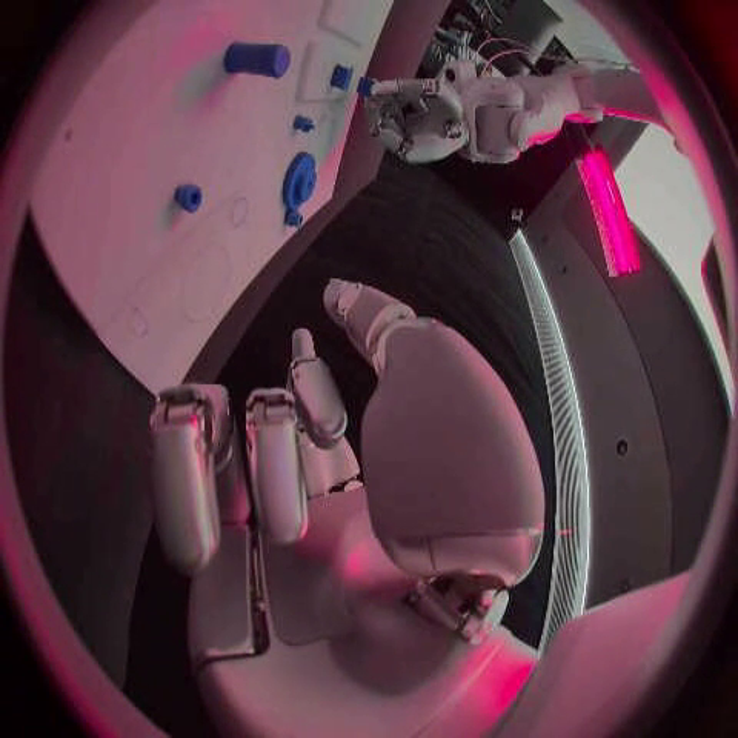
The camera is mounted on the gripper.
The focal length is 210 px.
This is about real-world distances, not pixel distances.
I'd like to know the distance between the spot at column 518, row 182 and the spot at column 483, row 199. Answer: Roughly 56.7 centimeters in a straight line.
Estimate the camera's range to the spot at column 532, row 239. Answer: I'd say 194.6 centimeters.
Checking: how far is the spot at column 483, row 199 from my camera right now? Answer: Somewhere near 229.4 centimeters.
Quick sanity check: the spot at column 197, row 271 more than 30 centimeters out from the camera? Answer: No
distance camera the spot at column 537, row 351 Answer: Estimated at 135.9 centimeters.
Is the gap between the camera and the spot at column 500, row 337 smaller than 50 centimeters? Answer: No
